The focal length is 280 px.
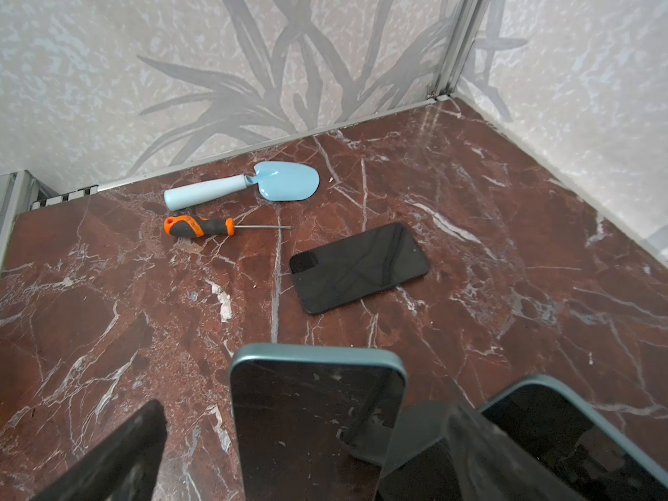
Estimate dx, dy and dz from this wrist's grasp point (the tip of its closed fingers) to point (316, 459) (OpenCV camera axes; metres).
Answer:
(0.001, 0.040, 0.036)

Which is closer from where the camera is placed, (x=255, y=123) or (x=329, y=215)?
(x=329, y=215)

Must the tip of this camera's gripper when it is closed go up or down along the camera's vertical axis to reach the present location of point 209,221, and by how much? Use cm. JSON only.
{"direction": "up", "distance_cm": 8.4}

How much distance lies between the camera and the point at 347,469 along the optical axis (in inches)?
5.33

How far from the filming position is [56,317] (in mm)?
261

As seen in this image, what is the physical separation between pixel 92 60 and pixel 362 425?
474 millimetres

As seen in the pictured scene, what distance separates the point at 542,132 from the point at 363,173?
0.938 ft

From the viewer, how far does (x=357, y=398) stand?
113mm

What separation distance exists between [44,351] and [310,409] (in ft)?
0.995

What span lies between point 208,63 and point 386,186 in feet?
0.985

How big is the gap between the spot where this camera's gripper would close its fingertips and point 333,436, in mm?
39

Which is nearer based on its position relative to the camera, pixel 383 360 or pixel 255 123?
pixel 383 360

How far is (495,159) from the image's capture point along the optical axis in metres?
0.439

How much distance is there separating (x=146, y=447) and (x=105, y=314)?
26.4 centimetres

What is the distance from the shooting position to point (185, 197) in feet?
1.095

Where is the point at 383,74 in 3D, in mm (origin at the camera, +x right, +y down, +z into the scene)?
(84, -295, 523)

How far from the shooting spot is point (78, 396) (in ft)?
0.745

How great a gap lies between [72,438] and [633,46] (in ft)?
2.218

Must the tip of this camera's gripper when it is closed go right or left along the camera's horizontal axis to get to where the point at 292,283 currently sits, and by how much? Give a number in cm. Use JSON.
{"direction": "left", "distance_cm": 3.8}

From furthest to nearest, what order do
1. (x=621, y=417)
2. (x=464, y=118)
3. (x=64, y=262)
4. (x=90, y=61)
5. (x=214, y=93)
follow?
(x=464, y=118)
(x=214, y=93)
(x=90, y=61)
(x=64, y=262)
(x=621, y=417)

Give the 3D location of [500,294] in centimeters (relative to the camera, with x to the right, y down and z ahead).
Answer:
(17.3, 4.3, 31.9)

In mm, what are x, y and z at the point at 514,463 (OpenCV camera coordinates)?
(42, 47, 71)

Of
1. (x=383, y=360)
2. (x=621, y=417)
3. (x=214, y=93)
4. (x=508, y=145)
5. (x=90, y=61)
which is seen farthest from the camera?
(x=508, y=145)

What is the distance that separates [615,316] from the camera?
0.316 meters

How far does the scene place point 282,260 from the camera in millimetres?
320

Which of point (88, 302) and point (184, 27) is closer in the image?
point (88, 302)

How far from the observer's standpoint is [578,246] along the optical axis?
0.362 meters
